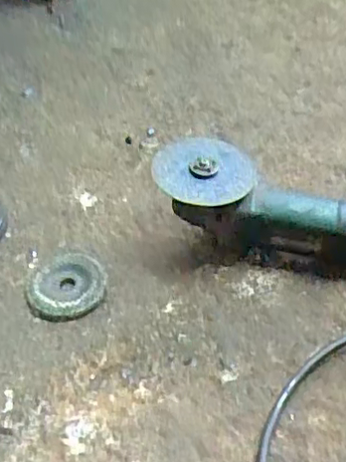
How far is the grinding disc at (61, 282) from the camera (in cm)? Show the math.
Edges: (26, 286), (107, 286)
Actual size: about 8.2 cm
Size in pixels = 107 - 26 = 81 px
Focal length: about 620 px
Distance = focal length * actual size / size in pixels = 620 * 8.2 / 81 = 62.8 cm
